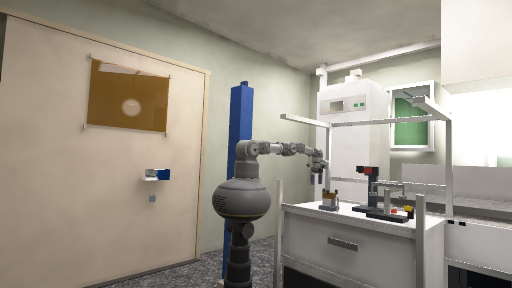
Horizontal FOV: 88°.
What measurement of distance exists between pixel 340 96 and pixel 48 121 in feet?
10.224

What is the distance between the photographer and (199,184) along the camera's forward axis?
3155 millimetres

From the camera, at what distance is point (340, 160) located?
339.1 centimetres

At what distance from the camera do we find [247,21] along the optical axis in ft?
10.514

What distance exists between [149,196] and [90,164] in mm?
626

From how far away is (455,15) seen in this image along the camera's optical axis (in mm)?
2189

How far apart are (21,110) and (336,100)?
3230 mm

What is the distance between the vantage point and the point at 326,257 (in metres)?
1.740

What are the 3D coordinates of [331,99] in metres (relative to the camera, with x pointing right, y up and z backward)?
(1.007, 0.594, -3.536)

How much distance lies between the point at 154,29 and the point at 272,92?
1985 millimetres

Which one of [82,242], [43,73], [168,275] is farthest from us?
[168,275]

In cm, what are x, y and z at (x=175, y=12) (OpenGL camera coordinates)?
(-93.2, 152.3, -307.1)

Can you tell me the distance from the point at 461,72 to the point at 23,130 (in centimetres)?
350.7

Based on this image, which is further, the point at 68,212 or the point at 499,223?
the point at 68,212

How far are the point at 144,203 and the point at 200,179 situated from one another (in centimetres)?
68.1

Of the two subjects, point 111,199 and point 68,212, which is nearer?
point 68,212

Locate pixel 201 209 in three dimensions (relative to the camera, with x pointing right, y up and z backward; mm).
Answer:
(-651, -782, -3167)

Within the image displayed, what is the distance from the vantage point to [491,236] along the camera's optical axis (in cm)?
160.3

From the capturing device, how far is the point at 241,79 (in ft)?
12.560

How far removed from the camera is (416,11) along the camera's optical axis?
2.856 meters

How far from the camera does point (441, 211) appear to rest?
2.047 m

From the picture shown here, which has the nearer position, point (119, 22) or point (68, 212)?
point (68, 212)

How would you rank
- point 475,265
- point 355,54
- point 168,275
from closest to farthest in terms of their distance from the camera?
1. point 475,265
2. point 168,275
3. point 355,54
